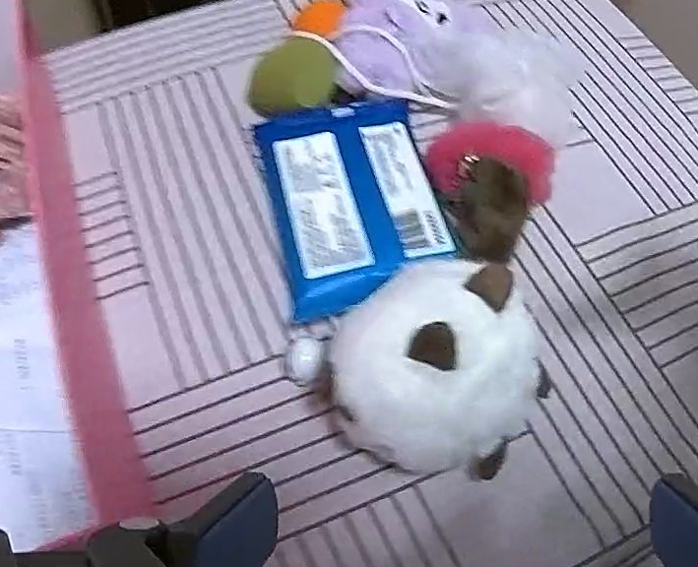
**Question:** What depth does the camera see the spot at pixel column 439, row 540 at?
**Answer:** 10.4 in

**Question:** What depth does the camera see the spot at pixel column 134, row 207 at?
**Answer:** 13.9 in

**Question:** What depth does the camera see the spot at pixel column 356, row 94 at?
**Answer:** 14.9 in

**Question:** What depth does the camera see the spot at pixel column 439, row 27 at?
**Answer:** 15.4 in

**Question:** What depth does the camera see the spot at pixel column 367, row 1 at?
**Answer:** 14.8 in

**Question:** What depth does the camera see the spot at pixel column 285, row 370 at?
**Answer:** 12.0 in

